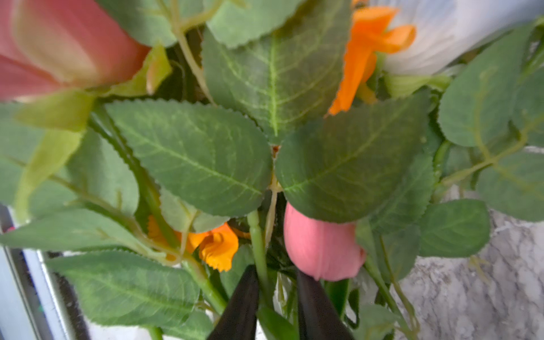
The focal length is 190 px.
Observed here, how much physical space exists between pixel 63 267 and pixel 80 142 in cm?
5.4

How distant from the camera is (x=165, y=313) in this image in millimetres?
90

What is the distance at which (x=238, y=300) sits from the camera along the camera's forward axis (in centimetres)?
7.0

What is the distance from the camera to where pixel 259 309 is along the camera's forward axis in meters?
0.083

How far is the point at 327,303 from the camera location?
0.069 meters

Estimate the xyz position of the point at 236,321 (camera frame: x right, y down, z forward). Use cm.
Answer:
(-1.2, 4.6, 6.2)

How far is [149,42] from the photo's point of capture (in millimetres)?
61

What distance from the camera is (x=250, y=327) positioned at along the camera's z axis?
7.3 centimetres

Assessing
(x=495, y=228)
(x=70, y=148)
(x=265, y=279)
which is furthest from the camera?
(x=495, y=228)

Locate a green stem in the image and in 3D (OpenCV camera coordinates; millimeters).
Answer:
(259, 244), at (-6, 32, 88)

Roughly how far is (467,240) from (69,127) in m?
0.185

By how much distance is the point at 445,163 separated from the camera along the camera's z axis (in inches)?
4.34

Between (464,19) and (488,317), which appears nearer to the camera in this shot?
(464,19)

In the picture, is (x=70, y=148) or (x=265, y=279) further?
(x=265, y=279)

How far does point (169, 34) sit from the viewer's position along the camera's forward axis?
0.060m

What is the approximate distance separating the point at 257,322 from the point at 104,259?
7.2 centimetres

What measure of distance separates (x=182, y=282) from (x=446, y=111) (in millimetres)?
151

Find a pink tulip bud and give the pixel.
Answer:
[320, 247]

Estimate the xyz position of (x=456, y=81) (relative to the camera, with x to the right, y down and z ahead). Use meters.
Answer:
(0.084, -0.038, 0.087)
